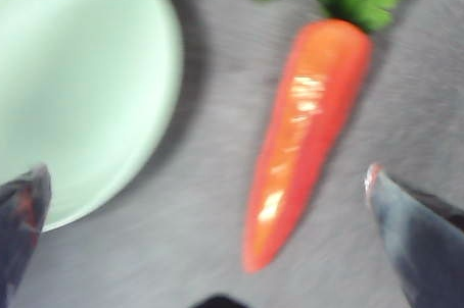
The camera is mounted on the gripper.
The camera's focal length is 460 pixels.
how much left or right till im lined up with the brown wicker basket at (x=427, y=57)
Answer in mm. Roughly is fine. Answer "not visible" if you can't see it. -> not visible
Give the pixel coordinates of a carrot. Answer "not visible" if you can't see it. -> (x=307, y=124)
Should the hand be moved left or right to match up with the green plate at (x=56, y=86)? Answer "not visible" if you can't see it. -> left
